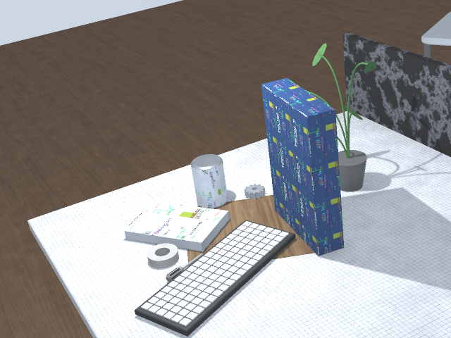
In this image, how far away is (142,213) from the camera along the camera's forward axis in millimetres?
1654

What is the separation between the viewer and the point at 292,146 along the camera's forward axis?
1.425 metres

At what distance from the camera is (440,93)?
67.72 inches

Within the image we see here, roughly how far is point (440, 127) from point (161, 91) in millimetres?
2644

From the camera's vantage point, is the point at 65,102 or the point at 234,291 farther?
the point at 65,102

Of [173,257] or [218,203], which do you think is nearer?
[173,257]

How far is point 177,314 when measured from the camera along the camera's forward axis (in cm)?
132.0

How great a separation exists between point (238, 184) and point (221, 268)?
37.9 centimetres

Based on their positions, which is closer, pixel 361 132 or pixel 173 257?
pixel 173 257

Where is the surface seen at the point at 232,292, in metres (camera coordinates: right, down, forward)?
(0.013, 0.235, 1.367)

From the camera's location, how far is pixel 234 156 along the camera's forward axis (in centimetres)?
191.6

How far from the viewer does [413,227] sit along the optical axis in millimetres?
1507

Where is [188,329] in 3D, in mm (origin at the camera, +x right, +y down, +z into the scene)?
(-66, 286, 1279)

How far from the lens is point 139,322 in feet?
4.383

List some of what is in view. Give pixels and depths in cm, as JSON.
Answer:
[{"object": "screwdriver", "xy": [180, 270], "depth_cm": 144.7}, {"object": "keyboard", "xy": [214, 277], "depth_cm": 140.3}]

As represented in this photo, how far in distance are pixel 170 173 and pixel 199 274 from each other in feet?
1.652

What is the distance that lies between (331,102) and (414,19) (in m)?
1.488

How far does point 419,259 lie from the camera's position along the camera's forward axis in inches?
55.20
